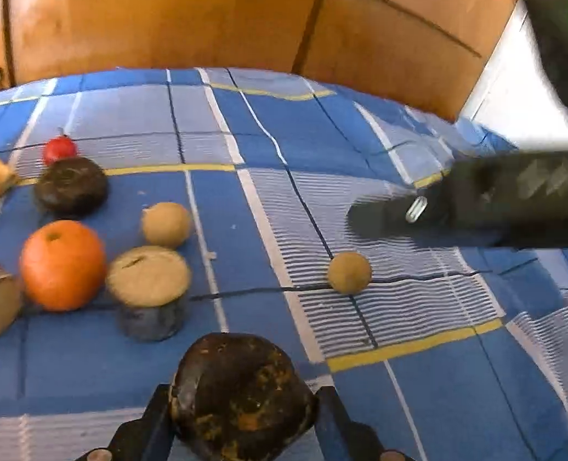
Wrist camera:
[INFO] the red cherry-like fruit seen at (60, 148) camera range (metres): 0.185
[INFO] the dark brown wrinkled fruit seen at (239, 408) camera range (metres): 0.091
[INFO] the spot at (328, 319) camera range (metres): 0.170
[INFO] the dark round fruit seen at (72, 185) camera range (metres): 0.161
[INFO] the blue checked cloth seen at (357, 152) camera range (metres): 0.324
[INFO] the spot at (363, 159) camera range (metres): 0.318
